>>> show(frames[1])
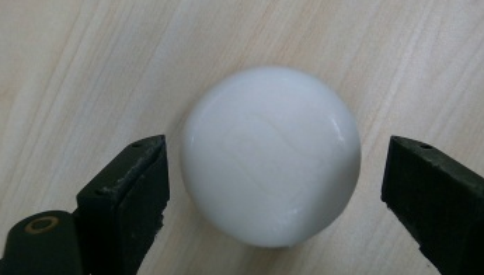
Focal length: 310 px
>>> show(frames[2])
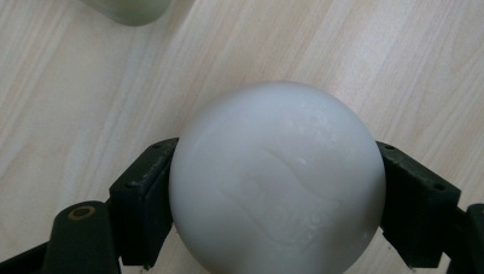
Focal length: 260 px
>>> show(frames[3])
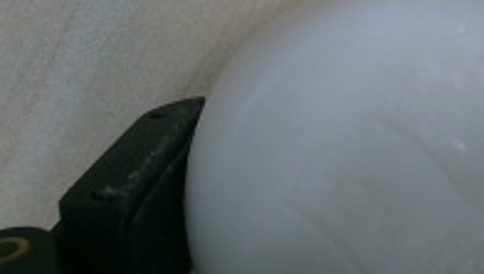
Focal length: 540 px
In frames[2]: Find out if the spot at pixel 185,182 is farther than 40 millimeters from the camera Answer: yep
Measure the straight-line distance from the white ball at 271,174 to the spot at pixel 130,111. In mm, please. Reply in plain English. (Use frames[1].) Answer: The straight-line distance between the white ball at 271,174 and the spot at pixel 130,111 is 76 millimeters.
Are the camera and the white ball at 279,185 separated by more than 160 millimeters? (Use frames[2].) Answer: nope
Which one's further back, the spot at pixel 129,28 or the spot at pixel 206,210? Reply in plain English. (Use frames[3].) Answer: Between the spot at pixel 206,210 and the spot at pixel 129,28, the one that lies farther from the camera is the spot at pixel 129,28.
